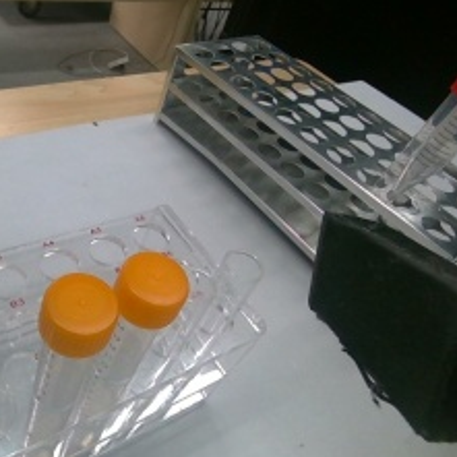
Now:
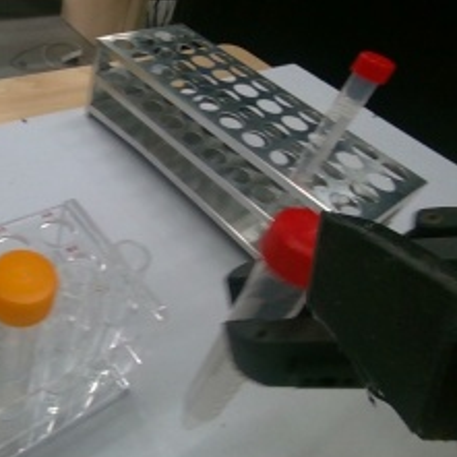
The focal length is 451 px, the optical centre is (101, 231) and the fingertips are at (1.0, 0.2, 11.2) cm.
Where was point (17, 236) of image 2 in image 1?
[113, 238]
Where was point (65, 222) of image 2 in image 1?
[156, 227]
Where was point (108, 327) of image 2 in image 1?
[203, 334]
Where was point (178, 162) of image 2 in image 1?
[248, 173]
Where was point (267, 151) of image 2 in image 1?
[353, 169]
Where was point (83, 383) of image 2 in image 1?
[170, 389]
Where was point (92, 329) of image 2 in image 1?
[188, 335]
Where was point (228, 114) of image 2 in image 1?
[309, 129]
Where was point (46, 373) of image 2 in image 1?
[146, 376]
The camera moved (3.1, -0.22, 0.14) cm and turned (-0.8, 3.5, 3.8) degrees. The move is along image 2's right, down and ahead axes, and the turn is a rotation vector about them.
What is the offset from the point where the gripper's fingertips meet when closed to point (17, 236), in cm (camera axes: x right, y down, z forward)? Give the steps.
Match in image 1: (113, 238)
Lens distortion: small
Corrected for the turn = (113, 238) rotated by (0.8, -3.5, -3.8) degrees = (86, 232)
Parallax in x = 86 - 17 = 69 px
Pixels from centre = 86 - 101 = -15 px
Depth = (focal length * move right - pixels from centre * move ahead) / parallax = (451 * 3.1 - (-15) * 0.14) / 69 = (1398.1 - (-2.1)) / 69 = 1400.2 / 69 = 20.3 cm
Right of the camera = (x - centre x) * depth / focal length = (17 - 101) * 20.3 / 451 = -3.8 cm
Down from the camera = (y - centre y) * depth / focal length = (236 - 231) * 20.3 / 451 = 0.2 cm
Offset = (right, down, depth) - fingertips = (-3.8, 0.2, 20.3) - (1.0, 0.2, 11.2) = (-4.8, 0.0, 9.1) cm
Between the fingers? no
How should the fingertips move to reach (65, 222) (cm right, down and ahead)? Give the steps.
Match in image 1: (156, 227)
Lens distortion: small
Corrected for the turn = (156, 227) rotated by (0.8, -3.5, -3.8) degrees = (128, 218)
Parallax in x = 128 - 65 = 63 px
Pixels from centre = 128 - 101 = 27 px
Depth = (focal length * move right - pixels from centre * move ahead) / parallax = (451 * 3.1 - 27 * 0.14) / 63 = (1398.1 - 3.78) / 63 = 1394.32 / 63 = 22.1 cm
Right of the camera = (x - centre x) * depth / focal length = (65 - 101) * 22.1 / 451 = -1.8 cm
Down from the camera = (y - centre y) * depth / focal length = (222 - 231) * 22.1 / 451 = -0.4 cm
Offset = (right, down, depth) - fingertips = (-1.8, -0.4, 22.1) - (1.0, 0.2, 11.2) = (-2.8, -0.6, 10.9) cm
Between the fingers? no
